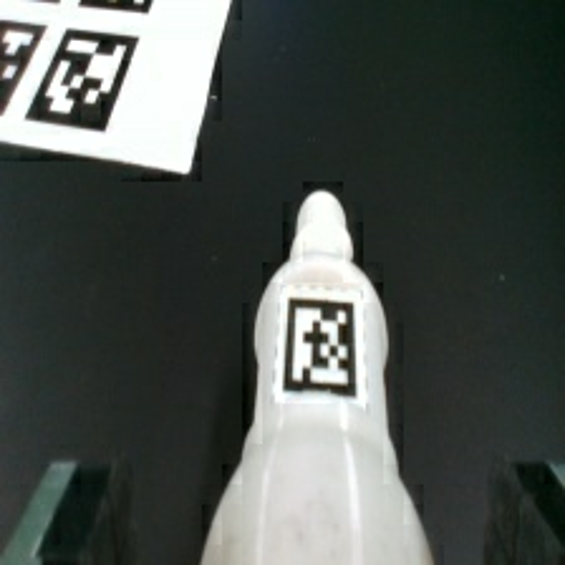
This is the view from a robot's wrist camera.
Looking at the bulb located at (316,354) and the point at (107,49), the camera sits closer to the bulb located at (316,354).
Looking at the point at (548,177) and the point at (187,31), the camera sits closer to the point at (548,177).
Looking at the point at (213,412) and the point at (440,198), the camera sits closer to the point at (213,412).
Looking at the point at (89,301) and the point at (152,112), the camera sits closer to the point at (89,301).
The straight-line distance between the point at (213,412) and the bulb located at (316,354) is 0.060 m.
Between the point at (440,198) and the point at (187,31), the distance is 0.155 m.
